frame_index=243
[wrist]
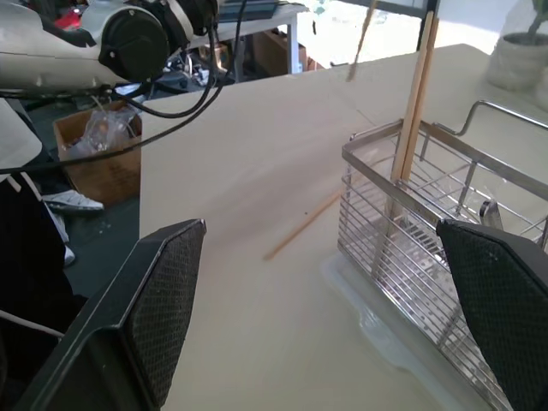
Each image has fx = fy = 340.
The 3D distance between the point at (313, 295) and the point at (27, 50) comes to 33.4 centimetres.
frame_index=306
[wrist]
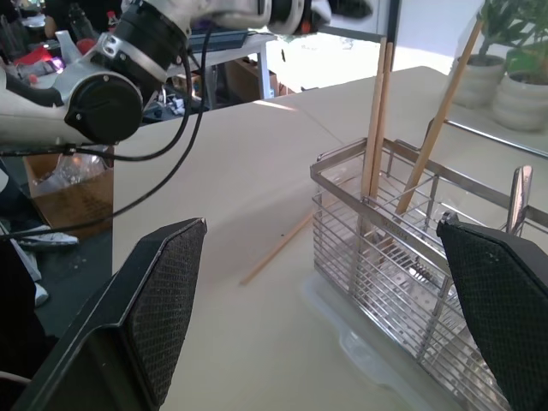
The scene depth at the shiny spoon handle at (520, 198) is 20.4 centimetres.
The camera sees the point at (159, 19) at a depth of 30.7 centimetres.
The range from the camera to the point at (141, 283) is 6.4 centimetres.
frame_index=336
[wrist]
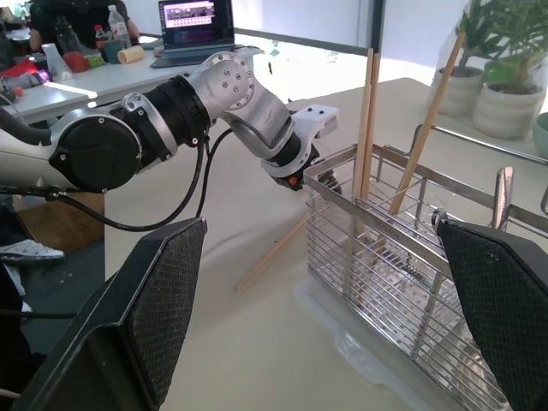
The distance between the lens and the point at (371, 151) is 32.1 centimetres.
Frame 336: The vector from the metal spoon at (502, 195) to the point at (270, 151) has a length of 22.7 centimetres.
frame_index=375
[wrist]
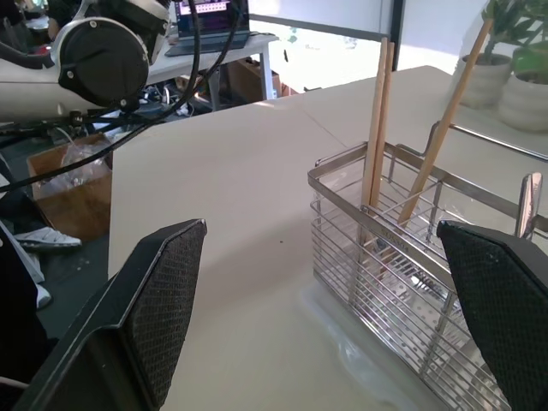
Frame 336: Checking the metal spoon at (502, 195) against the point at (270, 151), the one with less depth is the metal spoon at (502, 195).
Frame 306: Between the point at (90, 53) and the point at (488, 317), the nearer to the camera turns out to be the point at (488, 317).
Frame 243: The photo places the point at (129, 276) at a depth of 6.6 centimetres.
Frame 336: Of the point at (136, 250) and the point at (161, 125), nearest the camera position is the point at (136, 250).
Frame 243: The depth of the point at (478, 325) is 8.1 centimetres.
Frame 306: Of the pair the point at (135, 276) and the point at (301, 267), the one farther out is the point at (301, 267).
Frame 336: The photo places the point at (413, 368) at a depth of 28.0 centimetres.
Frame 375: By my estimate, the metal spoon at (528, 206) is 19.5 centimetres from the camera.
